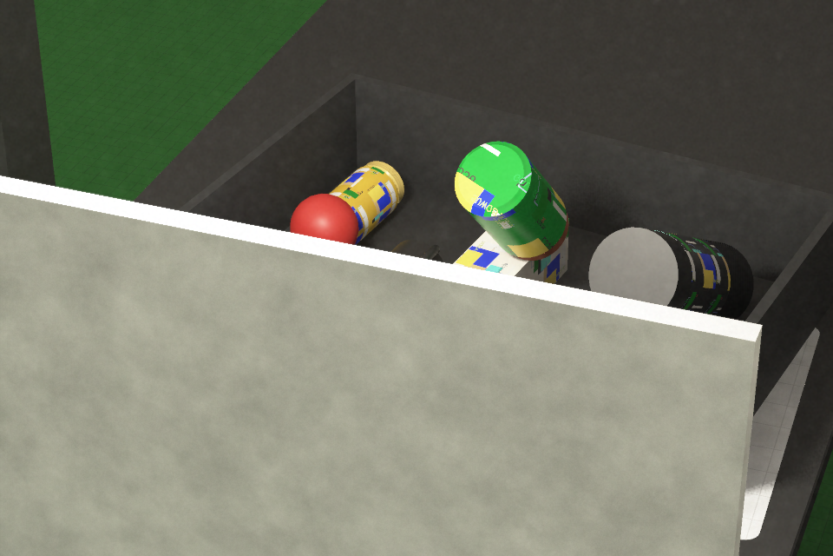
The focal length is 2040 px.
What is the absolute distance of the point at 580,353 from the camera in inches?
52.60

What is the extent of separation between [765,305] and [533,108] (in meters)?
0.668

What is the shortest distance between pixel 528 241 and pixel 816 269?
0.293 metres

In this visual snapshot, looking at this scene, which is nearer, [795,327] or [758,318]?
[758,318]

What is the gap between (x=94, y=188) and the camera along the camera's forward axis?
3.699m

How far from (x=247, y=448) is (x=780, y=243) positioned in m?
0.870

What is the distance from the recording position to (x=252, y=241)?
1.387 m

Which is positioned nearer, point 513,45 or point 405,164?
point 405,164

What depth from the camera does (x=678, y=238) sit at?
1.934 metres

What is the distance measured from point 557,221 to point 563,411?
723 millimetres

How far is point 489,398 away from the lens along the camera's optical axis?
1.383m

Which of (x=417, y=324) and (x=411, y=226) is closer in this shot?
(x=417, y=324)

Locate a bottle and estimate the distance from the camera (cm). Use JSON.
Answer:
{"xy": [672, 272], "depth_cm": 187.4}

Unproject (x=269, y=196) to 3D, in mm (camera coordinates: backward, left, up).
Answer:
(-2247, 162, 89)

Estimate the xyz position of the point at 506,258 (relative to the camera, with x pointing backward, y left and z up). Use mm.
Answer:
(-2122, -93, 20)

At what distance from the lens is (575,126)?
2.506m

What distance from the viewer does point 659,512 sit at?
1.381 metres

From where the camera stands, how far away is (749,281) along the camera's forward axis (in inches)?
81.34
